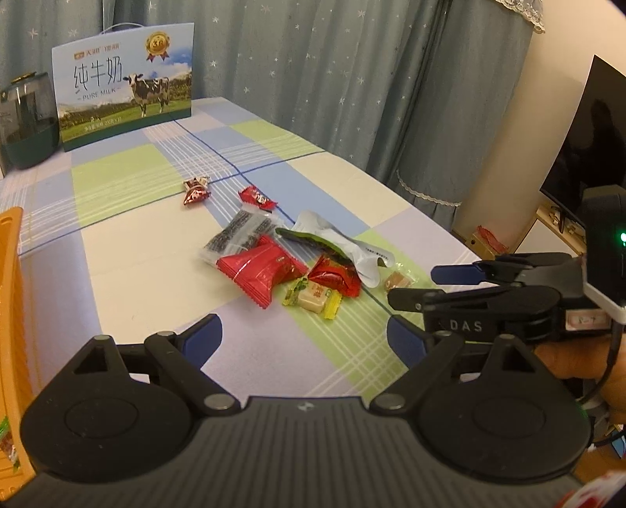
**How do the surface at (528, 264) and the surface at (89, 118) compare, which is closer to the camera?**
surface at (528, 264)

**Can you tell how far the surface at (80, 190) is from the camera, in mm? No need to be exact.**
304

**the depth at the surface at (284, 323), in mm? No need to be exact.**
225

